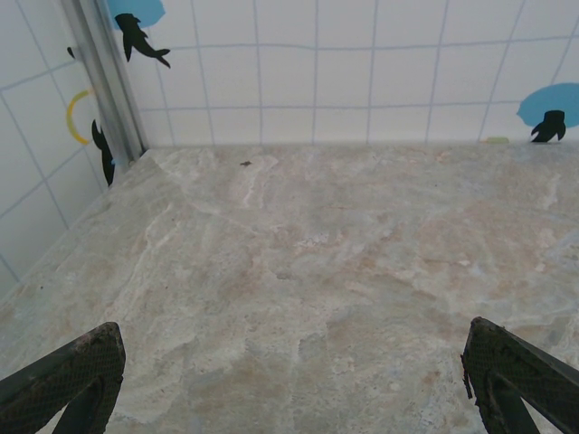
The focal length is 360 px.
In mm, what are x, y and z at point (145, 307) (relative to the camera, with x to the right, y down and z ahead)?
(-106, 66, 261)

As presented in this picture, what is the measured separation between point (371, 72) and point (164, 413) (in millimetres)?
419

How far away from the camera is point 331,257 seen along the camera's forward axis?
291 mm

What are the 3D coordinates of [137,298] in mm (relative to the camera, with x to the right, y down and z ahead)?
(-115, 61, 269)

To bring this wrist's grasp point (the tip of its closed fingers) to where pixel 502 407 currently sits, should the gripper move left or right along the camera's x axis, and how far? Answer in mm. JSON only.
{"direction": "right", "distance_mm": 48}

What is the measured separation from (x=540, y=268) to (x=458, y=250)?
0.191 ft

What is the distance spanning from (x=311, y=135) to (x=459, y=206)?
0.772ft

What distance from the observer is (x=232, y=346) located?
0.753ft

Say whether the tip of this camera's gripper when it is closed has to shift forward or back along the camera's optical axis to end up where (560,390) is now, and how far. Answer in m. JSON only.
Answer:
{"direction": "back", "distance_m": 0.033}

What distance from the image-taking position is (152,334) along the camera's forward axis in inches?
9.49

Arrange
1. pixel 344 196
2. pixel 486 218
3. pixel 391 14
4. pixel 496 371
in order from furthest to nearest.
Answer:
pixel 391 14, pixel 344 196, pixel 486 218, pixel 496 371

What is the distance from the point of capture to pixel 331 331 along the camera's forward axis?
0.768 feet

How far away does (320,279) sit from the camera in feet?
0.890

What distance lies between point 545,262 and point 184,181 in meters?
0.355

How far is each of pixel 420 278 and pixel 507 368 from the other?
0.196m

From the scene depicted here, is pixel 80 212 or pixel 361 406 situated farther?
pixel 80 212

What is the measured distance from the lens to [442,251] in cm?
28.7

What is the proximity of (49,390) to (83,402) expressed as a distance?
0.70 inches

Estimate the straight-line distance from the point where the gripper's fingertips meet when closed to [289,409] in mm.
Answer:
124

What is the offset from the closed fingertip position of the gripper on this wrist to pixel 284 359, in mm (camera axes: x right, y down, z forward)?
(-4, 55, 124)

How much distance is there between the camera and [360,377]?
0.207 m

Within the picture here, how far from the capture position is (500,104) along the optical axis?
44.9 centimetres

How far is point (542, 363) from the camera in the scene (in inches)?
2.67

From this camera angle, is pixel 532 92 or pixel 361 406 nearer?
pixel 361 406

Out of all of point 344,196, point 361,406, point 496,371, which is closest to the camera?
point 496,371

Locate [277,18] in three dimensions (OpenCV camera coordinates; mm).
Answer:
(-13, -237, 416)

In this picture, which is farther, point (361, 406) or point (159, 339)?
point (159, 339)
